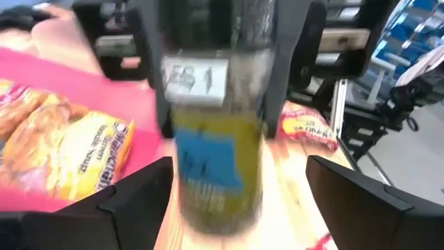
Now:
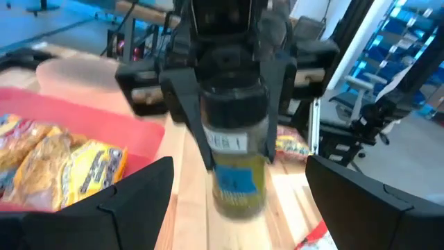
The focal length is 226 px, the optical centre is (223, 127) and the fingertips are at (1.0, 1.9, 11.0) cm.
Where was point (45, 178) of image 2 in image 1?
[38, 154]
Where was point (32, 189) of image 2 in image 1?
[23, 165]
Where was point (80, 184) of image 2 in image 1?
[80, 162]
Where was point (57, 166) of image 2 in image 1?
[53, 140]
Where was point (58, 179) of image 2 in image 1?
[54, 155]
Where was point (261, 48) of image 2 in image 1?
out of view
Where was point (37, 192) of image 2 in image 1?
[28, 169]
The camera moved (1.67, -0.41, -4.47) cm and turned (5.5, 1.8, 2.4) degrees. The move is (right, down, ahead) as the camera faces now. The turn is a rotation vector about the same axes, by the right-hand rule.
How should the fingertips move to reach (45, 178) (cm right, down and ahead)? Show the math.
Match in image 1: (38, 154)
Lens distortion: small
Corrected for the turn = (38, 154) rotated by (-5.5, -1.8, -2.4) degrees = (24, 186)
Shift in x = 24 − 45 = -21 px
Pixels from centre = 24 − 223 = -199 px
Depth = (focal length × move right − pixels from centre × move ahead) / shift = (226 × 1.67 − (-199) × (-4.47)) / (-21) = (377.42 − 889.53) / (-21) = -512.11 / (-21) = 24.4 cm
Right of the camera ≈ -19.5 cm
Down from the camera ≈ 5.7 cm
From the fingertips = (right, down, depth) − fingertips = (-19.5, 5.7, 24.4) − (1.0, 1.9, 11.0) = (-20.5, 3.8, 13.4) cm
Is that point where the fingertips would close? no
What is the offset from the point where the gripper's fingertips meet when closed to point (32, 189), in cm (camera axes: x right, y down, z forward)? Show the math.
Match in image 1: (23, 165)
Lens distortion: small
Corrected for the turn = (23, 165) rotated by (-5.5, -1.8, -2.4) degrees = (7, 198)
Shift in x = 7 − 32 = -25 px
Pixels from centre = 7 − 223 = -216 px
Depth = (focal length × move right − pixels from centre × move ahead) / shift = (226 × 1.67 − (-216) × (-4.47)) / (-25) = (377.42 − 965.52) / (-25) = -588.1 / (-25) = 23.5 cm
Right of the camera ≈ -20.1 cm
Down from the camera ≈ 6.6 cm
From the fingertips = (right, down, depth) − fingertips = (-20.1, 6.6, 23.5) − (1.0, 1.9, 11.0) = (-21.1, 4.7, 12.5) cm
Is that point where the fingertips would close? no
